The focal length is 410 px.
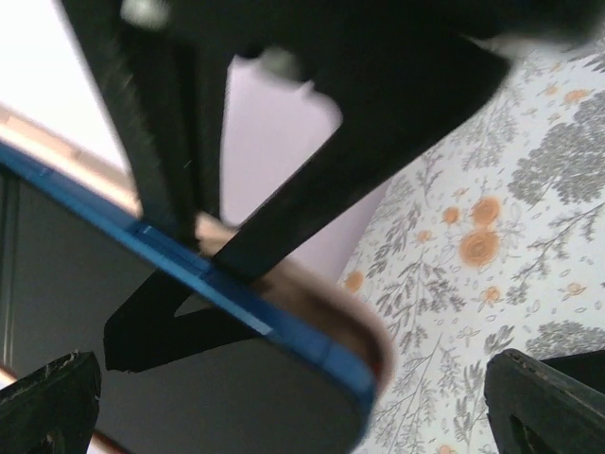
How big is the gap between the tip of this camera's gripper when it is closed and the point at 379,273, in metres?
0.412

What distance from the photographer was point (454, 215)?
456 mm

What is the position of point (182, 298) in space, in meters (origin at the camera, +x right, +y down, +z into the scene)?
(-0.024, 0.014, 0.081)

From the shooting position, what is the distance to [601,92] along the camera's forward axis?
0.398 metres

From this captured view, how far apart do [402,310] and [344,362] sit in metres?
0.388

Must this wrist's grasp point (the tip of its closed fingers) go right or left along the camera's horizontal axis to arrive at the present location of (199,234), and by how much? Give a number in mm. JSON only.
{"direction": "left", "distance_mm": 20}

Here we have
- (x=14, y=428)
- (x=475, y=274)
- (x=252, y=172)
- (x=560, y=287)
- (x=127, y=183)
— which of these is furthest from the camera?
(x=252, y=172)

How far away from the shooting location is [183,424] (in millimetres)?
97

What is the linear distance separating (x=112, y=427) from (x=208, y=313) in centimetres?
5.7

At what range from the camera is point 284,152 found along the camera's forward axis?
462 mm

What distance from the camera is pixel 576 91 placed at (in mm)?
417

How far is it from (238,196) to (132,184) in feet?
1.198

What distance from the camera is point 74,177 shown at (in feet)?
0.272

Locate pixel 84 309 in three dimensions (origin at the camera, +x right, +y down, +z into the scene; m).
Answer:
(-0.050, 0.019, 0.092)

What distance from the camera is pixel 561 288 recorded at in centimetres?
34.7

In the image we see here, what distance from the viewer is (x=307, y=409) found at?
3.24 inches

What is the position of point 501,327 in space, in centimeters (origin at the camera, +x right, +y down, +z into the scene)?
(17.5, 8.9, 36.7)

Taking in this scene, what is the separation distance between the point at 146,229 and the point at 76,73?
0.362m

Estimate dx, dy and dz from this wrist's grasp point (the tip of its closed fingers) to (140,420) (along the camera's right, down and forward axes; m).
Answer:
(-0.039, 0.015, 0.007)

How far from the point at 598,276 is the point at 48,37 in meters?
0.506

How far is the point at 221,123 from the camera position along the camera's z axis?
100 mm

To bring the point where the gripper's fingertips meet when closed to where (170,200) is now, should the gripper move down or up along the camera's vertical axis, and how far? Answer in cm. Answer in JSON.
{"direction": "up", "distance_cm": 4.0}

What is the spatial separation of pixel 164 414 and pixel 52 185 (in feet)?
0.195

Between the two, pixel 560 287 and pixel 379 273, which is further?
pixel 379 273

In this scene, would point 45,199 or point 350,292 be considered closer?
point 45,199

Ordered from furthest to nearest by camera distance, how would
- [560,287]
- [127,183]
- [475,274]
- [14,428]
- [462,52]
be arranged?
[475,274], [560,287], [127,183], [14,428], [462,52]

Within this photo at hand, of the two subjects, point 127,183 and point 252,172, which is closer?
point 127,183
